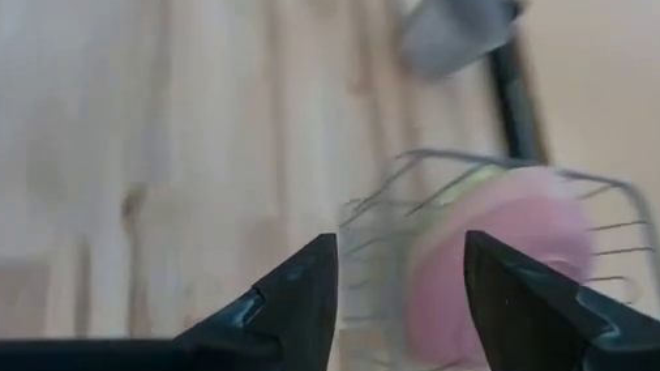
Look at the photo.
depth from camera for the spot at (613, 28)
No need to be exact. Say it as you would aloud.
Seventy-six centimetres
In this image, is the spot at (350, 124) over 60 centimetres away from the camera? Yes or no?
No
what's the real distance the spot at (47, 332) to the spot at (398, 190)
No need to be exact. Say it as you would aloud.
Thirty-three centimetres
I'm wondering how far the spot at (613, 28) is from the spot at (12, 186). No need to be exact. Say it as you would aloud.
Ninety-three centimetres
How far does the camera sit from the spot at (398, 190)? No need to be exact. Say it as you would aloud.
Forty-six centimetres
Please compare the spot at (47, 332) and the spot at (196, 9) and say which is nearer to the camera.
The spot at (47, 332)
